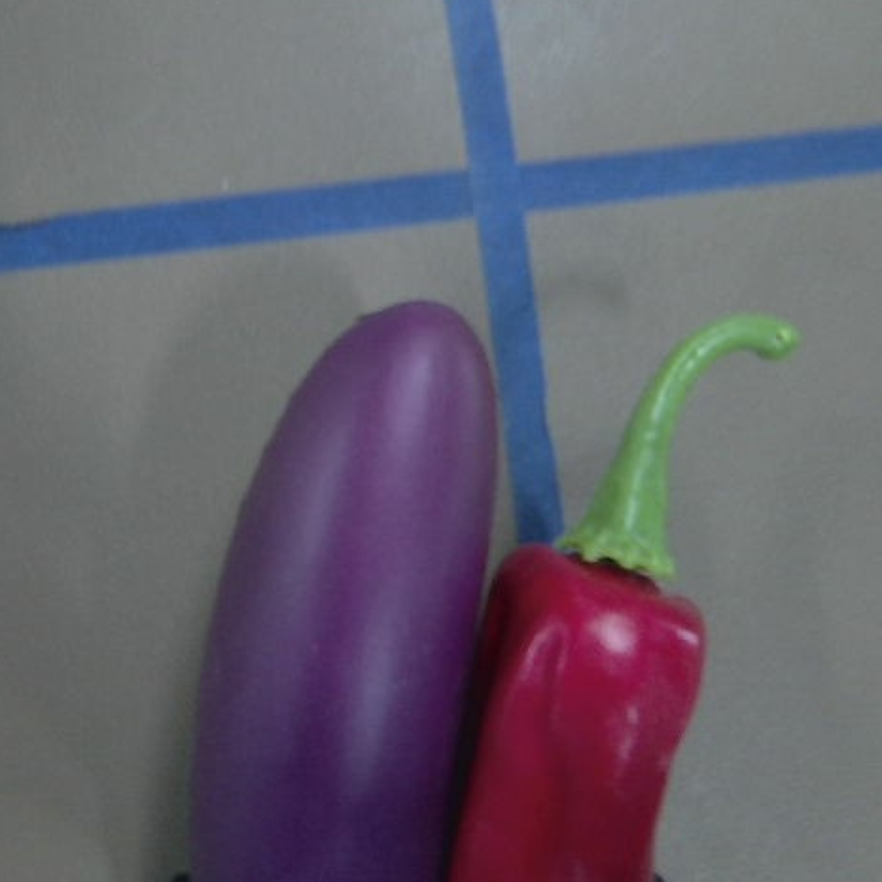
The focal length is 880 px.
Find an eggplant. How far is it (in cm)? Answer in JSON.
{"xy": [349, 593], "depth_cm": 12.7}
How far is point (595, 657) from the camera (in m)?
0.118
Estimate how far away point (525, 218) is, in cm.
17.6
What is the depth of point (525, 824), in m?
0.118
